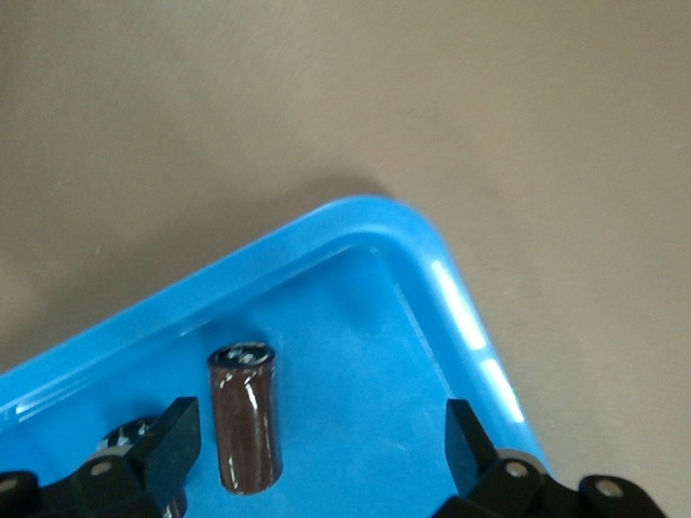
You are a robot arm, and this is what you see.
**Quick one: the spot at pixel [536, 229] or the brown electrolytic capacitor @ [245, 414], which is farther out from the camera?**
The spot at pixel [536, 229].

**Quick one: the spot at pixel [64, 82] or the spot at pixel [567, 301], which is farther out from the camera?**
The spot at pixel [567, 301].

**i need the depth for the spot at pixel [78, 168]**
7.2 in.

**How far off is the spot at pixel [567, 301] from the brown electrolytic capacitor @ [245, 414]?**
6.3 in.

